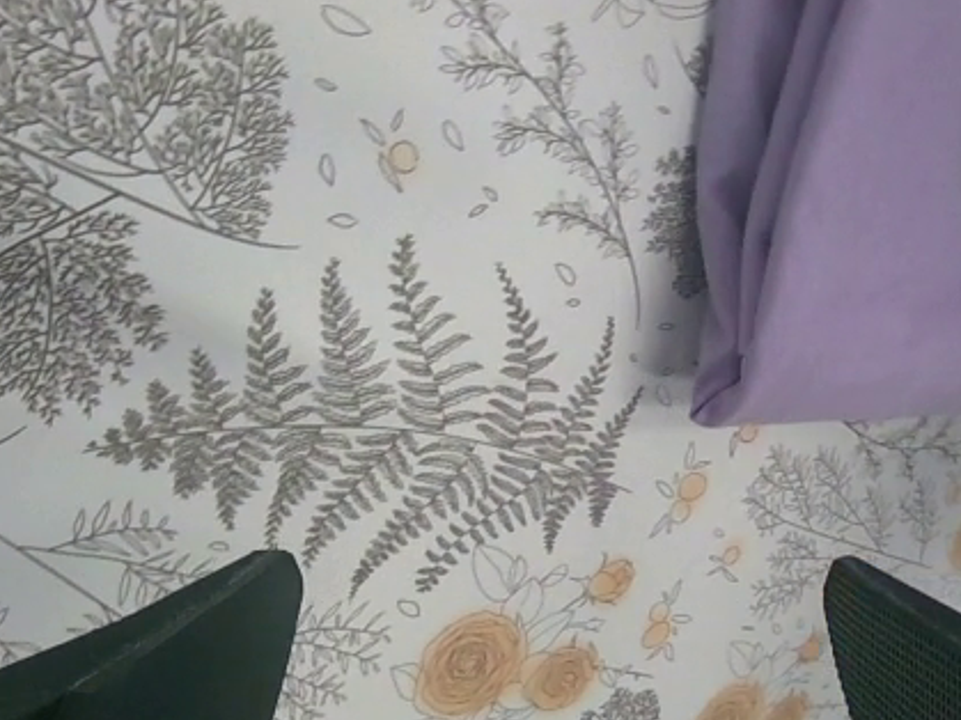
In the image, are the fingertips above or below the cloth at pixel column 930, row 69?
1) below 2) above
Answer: 1
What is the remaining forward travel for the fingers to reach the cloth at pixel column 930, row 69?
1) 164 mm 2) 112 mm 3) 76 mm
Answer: 1
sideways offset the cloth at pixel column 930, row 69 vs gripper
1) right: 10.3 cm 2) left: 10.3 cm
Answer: 1
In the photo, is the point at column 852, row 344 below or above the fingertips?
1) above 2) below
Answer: 1
